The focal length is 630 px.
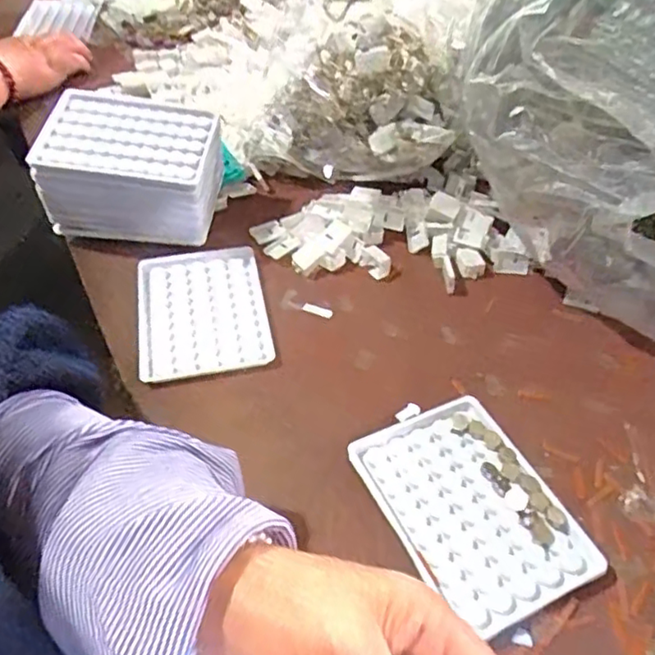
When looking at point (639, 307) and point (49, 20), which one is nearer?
point (639, 307)

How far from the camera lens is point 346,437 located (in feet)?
1.32

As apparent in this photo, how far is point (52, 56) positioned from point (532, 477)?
71.6 cm

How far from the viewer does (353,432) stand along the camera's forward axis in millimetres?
407

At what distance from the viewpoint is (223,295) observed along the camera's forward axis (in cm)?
50.2

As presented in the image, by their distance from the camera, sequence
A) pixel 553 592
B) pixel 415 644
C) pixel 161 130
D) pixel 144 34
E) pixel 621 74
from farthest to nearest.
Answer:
pixel 144 34
pixel 161 130
pixel 621 74
pixel 553 592
pixel 415 644

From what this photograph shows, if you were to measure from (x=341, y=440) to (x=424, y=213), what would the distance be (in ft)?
0.78

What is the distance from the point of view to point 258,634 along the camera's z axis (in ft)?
0.74

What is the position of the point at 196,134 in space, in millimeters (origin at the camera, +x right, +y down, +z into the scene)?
(-107, -158, 515)

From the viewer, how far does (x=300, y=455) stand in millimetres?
398

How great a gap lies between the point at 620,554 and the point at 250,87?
57.5cm

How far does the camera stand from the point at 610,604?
0.34 m

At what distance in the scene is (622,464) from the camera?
1.297 feet

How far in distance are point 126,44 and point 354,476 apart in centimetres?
69.7

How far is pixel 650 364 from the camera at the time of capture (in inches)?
17.81

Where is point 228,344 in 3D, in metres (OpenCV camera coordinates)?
(-0.074, 0.013, 0.469)

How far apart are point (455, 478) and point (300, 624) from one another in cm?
17.9

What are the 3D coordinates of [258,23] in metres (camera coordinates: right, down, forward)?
(-0.087, -0.386, 0.800)

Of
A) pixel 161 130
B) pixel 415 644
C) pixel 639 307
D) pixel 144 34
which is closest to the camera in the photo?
pixel 415 644

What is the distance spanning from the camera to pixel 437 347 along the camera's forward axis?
1.533ft

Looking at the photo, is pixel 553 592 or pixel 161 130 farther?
pixel 161 130

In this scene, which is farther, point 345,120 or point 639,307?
point 345,120

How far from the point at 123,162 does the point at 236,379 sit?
196mm
